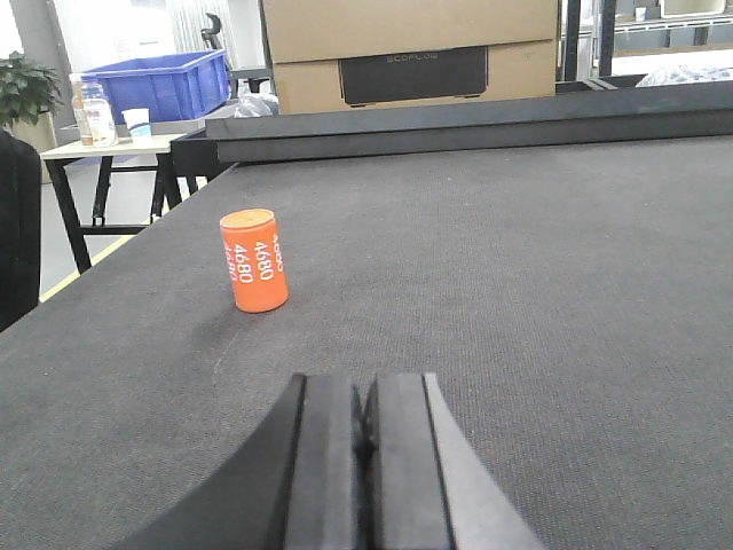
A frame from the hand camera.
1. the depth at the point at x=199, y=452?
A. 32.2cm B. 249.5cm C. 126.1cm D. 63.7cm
A. 32.2cm
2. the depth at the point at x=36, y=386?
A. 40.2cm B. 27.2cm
A. 40.2cm
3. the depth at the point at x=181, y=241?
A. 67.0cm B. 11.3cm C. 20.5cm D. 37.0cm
A. 67.0cm
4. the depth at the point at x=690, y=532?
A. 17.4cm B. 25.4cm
B. 25.4cm
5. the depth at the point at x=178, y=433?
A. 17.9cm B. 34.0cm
B. 34.0cm
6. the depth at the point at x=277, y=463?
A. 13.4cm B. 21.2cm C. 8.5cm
C. 8.5cm
